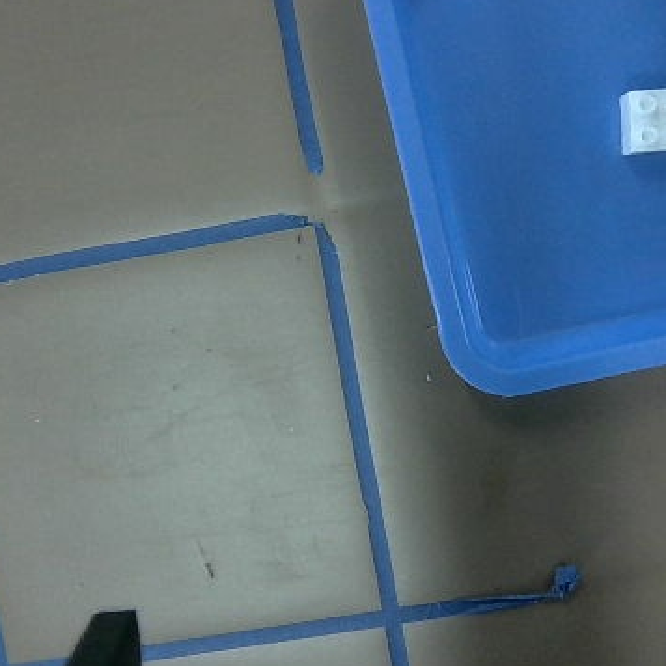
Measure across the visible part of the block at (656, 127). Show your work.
Physical size ≈ 3.1 cm
Edges: (653, 91), (658, 150)
Size in the image = √((658 - 653)² + (150 - 91)²) = 59 px
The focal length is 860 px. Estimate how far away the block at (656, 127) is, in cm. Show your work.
Depth = focal length · physical size / size in the image = 860 · 3.1 / 59 = 45.2 cm
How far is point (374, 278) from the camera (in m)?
0.49
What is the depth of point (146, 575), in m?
0.52
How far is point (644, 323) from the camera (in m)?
0.48
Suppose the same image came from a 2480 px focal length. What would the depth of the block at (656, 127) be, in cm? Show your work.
Depth = focal length · physical size / size in the image = 2480 · 3.1 / 59 = 130.3 cm
